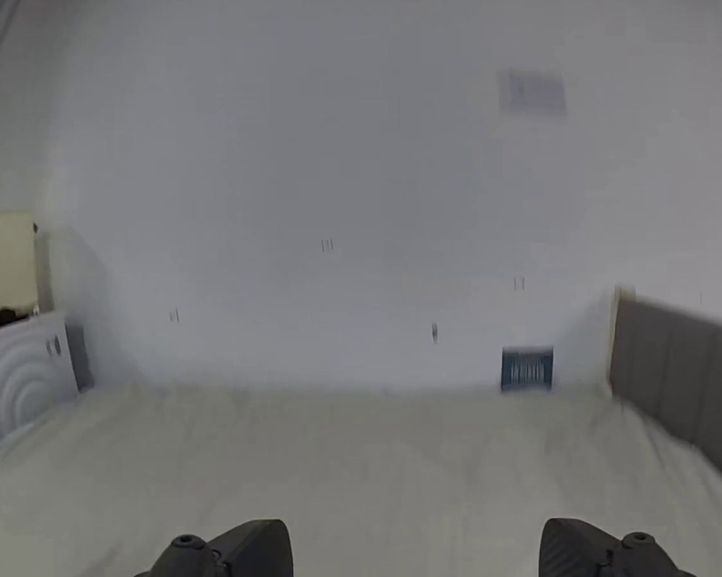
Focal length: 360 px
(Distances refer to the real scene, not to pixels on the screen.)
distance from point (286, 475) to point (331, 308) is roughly 0.630 meters
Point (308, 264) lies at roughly 1.204 meters from the camera.
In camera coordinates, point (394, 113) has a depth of 1.113 meters.
